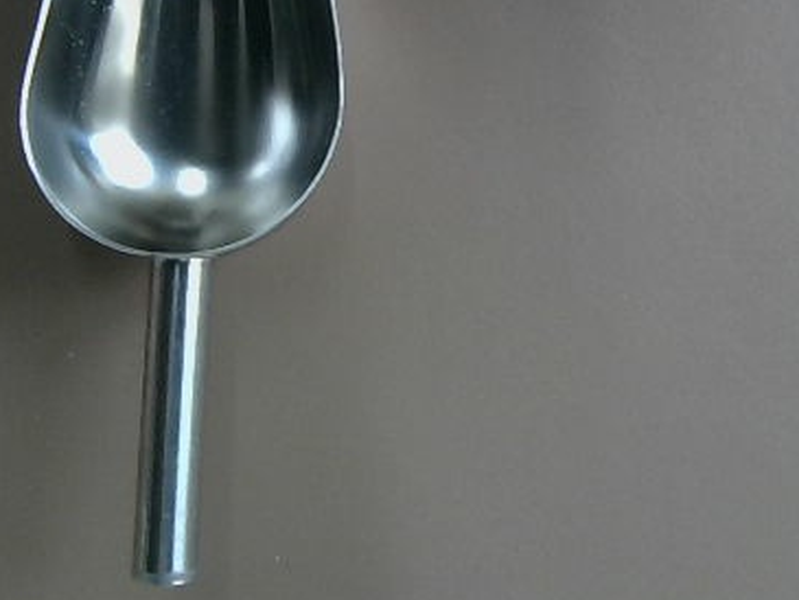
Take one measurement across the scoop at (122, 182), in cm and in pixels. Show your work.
True size: about 7.7 cm
Endpoints: (25, 156), (279, 224)
Size in pixels = sqrt((279 - 25)^2 + (224 - 156)^2) = 263 px
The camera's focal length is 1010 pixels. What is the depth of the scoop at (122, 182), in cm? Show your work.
Depth = focal length * true size / size in pixels = 1010 * 7.7 / 263 = 29.6 cm
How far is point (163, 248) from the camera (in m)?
0.30
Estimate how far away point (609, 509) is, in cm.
34.6
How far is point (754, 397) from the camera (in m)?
0.34
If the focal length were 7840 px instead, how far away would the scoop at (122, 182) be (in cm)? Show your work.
Depth = focal length * true size / size in pixels = 7840 * 7.7 / 263 = 229.5 cm
